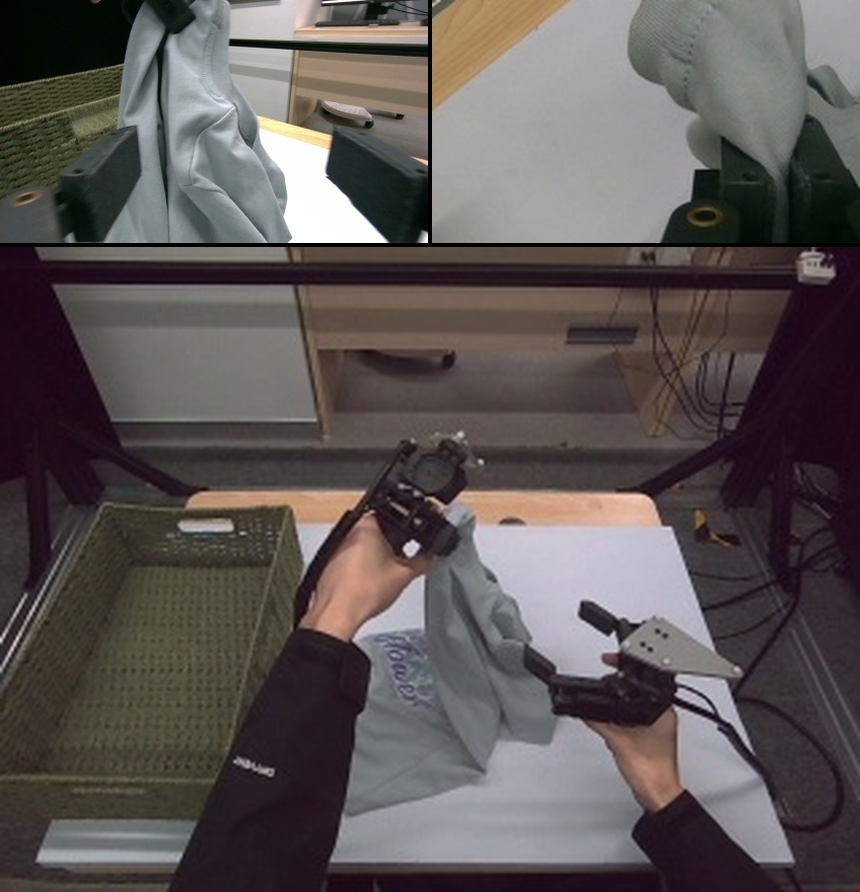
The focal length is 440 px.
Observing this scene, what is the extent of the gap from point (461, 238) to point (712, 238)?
1.129 feet

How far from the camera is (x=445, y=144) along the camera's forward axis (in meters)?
0.396

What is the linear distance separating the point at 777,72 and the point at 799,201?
0.092 feet

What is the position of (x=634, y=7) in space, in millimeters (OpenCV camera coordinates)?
(-8, -99, 390)

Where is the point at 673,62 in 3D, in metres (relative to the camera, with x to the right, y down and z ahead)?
(0.007, -0.014, 0.106)

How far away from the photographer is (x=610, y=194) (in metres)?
0.349

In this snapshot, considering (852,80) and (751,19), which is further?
(852,80)

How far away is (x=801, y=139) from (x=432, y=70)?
423 mm

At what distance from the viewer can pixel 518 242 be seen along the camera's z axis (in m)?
0.356

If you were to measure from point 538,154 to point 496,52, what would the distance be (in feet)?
0.399

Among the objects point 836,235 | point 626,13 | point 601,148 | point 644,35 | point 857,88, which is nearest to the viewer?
point 836,235

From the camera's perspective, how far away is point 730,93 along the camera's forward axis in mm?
92

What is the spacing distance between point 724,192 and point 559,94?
12.46 inches

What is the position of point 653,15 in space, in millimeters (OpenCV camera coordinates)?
(2, -25, 107)

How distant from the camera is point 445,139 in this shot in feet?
1.300

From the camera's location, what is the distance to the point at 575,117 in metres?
0.374

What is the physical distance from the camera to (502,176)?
14.75 inches

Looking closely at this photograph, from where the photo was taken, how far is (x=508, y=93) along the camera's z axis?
395 mm

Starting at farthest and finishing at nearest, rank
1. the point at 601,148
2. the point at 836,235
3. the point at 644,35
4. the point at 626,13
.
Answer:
the point at 626,13 > the point at 601,148 > the point at 644,35 > the point at 836,235

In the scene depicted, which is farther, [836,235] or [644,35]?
[644,35]

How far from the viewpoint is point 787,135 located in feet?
0.294
